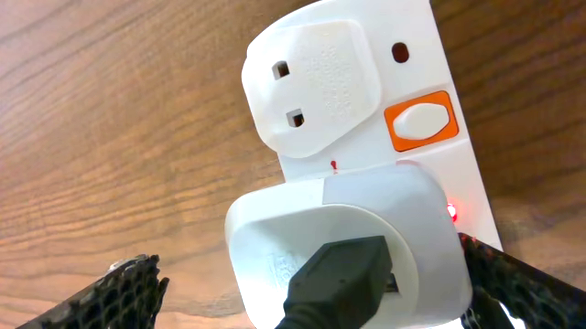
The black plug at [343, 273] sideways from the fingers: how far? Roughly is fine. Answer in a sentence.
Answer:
To line the gripper up with the black plug at [343, 273], it needs to move 10 mm to the right.
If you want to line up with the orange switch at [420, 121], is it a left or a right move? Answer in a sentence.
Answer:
Horizontally, the orange switch at [420, 121] is offset from the gripper to the right.
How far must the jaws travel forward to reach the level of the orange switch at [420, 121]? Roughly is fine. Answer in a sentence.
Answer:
In the gripper's forward direction, the gap from the tips to the orange switch at [420, 121] measures 22 mm.
